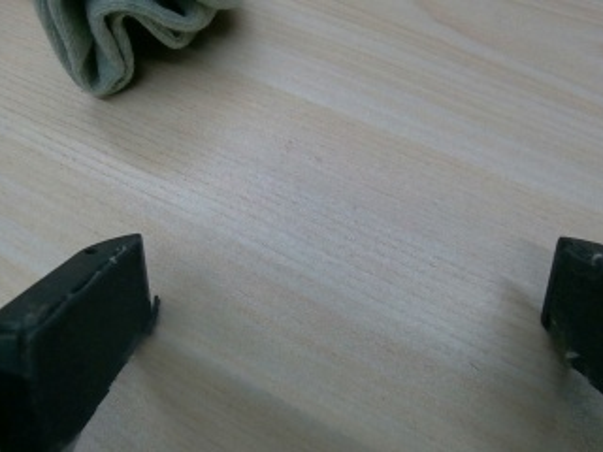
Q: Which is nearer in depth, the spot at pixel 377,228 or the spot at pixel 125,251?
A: spot at pixel 125,251
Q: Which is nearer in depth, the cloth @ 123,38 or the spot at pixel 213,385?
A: spot at pixel 213,385
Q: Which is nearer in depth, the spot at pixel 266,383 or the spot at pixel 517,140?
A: spot at pixel 266,383
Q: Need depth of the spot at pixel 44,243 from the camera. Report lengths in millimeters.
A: 107
